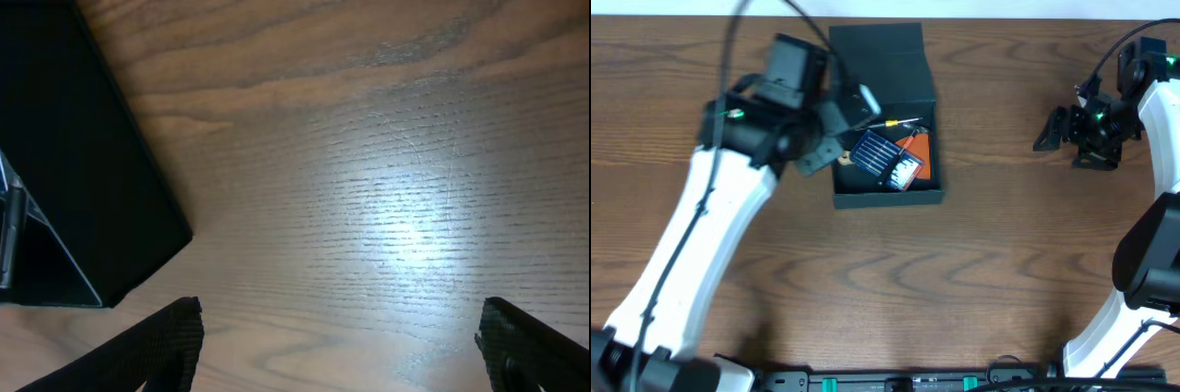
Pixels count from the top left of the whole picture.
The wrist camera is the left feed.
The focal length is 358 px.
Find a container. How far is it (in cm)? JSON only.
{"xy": [67, 165], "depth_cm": 21.1}
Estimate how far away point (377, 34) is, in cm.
17.2
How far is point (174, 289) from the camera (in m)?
0.330
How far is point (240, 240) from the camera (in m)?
0.270
